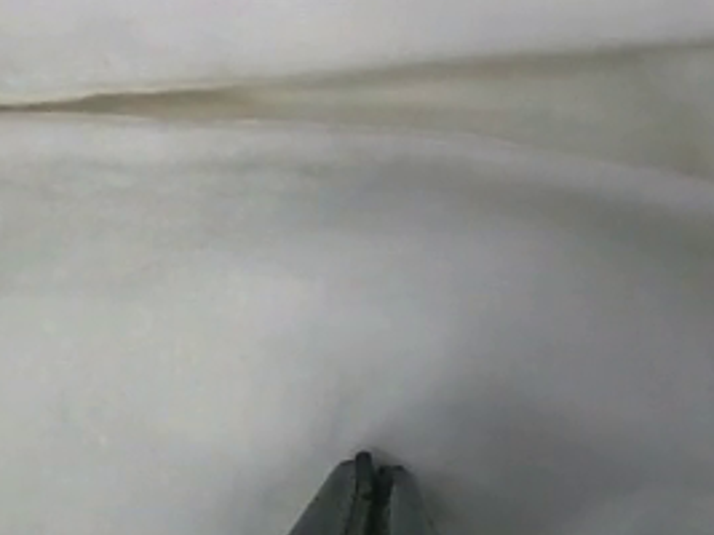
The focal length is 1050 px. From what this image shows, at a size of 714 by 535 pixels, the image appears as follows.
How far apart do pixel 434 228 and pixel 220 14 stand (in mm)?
39

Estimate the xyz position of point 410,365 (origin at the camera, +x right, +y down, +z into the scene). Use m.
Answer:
(0.008, 0.014, 0.148)

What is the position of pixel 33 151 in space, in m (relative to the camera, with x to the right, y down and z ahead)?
(-0.043, -0.015, 0.143)

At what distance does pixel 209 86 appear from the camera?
0.470 feet

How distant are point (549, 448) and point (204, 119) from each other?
66 mm

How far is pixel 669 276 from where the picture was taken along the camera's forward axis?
142 mm

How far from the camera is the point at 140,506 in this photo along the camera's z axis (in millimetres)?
158

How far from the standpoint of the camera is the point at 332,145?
0.14m

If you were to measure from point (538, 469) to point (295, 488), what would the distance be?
36 millimetres

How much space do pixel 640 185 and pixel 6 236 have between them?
0.287ft

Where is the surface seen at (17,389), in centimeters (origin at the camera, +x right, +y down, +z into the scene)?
(-5.0, 1.8, 15.7)

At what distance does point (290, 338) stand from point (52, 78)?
4.7 cm

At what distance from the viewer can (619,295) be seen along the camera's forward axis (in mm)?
144

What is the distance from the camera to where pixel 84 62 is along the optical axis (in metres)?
0.14

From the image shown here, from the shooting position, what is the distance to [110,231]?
0.488 feet

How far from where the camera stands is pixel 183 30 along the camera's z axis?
5.51 inches

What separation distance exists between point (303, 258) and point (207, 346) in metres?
0.02

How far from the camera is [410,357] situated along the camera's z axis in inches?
5.84
